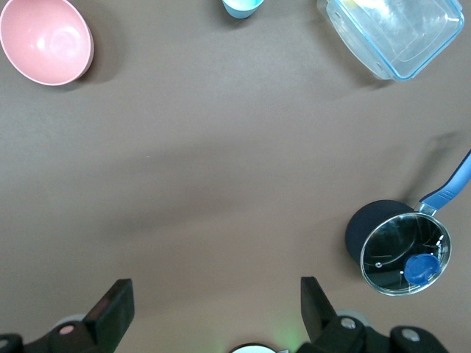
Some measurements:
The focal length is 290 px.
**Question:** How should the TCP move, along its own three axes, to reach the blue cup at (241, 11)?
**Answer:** 20 mm right / 285 mm up / 311 mm forward

